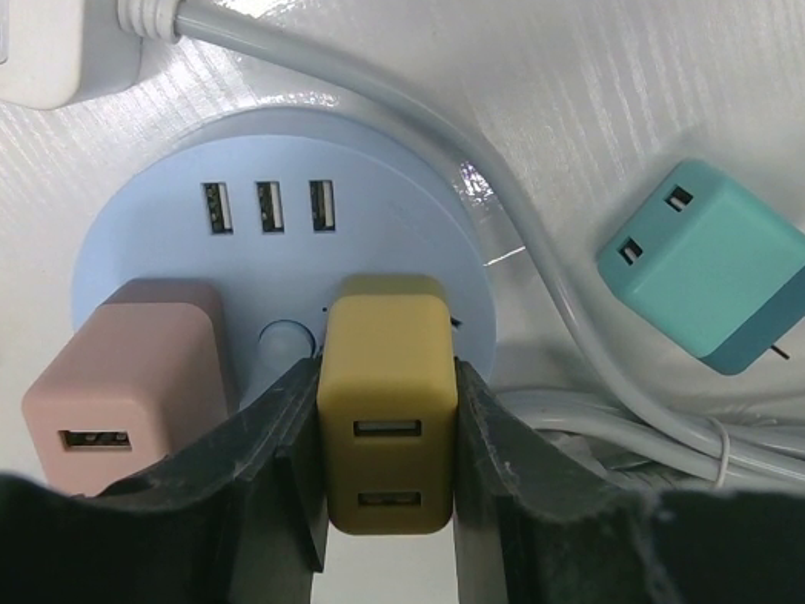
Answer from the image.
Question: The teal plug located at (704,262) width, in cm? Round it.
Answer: 5 centimetres

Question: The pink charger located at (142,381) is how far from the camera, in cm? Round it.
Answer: 11 centimetres

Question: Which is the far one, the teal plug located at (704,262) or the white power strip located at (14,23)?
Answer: the teal plug

